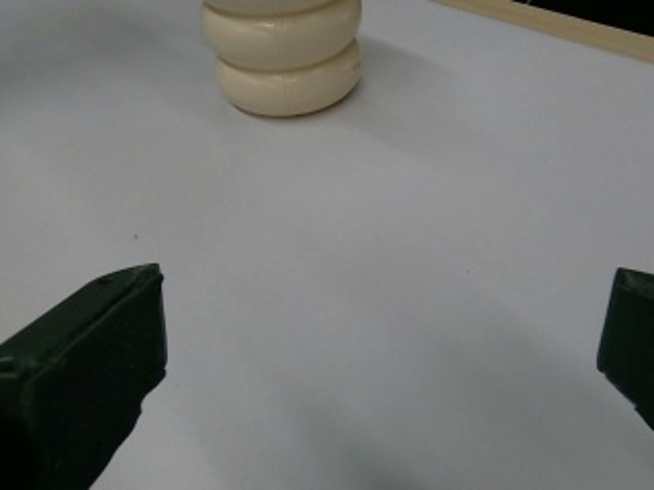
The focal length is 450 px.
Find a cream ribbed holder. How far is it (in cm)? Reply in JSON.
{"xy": [285, 45], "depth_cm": 25.4}
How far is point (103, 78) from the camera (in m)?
0.351
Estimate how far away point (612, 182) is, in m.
0.235
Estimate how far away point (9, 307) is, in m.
0.209
